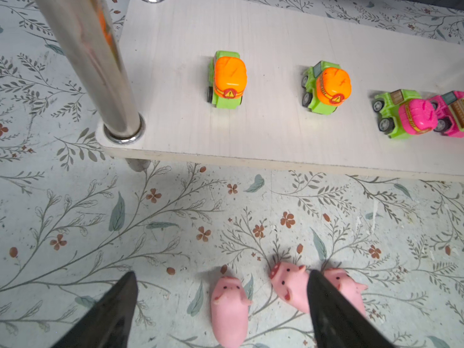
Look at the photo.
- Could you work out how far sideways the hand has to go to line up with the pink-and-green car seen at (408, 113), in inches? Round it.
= right 7
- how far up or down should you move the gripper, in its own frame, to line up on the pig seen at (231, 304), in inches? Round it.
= down 3
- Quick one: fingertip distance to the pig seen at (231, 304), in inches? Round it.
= 4
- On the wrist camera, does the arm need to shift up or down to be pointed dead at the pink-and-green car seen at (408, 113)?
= up
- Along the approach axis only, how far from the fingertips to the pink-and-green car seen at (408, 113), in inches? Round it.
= 5
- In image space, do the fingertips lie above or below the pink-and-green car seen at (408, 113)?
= below
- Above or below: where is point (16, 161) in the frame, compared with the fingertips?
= above
